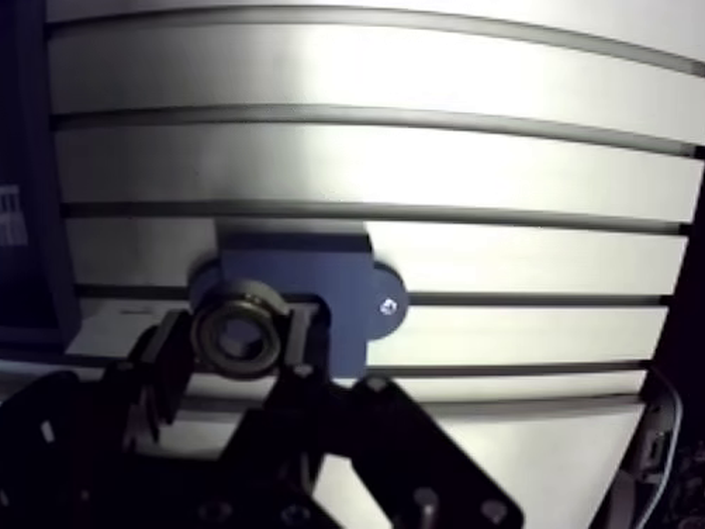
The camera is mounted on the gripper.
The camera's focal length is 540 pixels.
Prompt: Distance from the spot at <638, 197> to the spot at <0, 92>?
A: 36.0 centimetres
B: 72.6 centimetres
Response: A

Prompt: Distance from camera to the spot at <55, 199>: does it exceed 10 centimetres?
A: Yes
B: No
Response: A

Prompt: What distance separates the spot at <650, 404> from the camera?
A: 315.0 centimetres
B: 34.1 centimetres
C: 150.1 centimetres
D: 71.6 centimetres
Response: B

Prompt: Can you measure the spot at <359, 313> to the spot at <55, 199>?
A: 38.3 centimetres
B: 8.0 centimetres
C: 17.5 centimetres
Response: C

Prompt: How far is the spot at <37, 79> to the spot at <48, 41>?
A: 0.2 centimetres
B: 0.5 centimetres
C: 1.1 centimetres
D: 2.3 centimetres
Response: D

